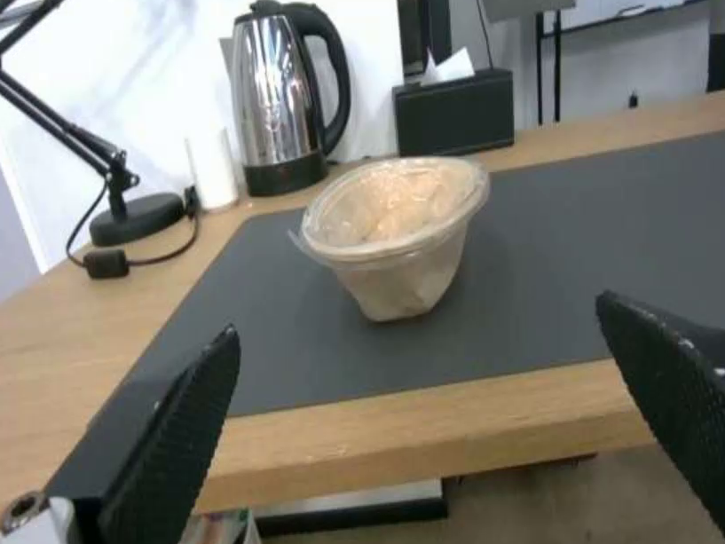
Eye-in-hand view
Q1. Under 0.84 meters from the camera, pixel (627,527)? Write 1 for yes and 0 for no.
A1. 0

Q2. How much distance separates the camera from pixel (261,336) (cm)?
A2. Approx. 38.0 centimeters

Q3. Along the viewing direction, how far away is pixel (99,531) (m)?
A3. Approx. 0.070 meters

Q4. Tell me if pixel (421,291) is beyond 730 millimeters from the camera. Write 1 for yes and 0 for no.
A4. 0

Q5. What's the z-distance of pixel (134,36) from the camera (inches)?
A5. Approx. 32.9 inches

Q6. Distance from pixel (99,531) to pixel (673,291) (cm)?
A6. Approx. 36.0 centimeters

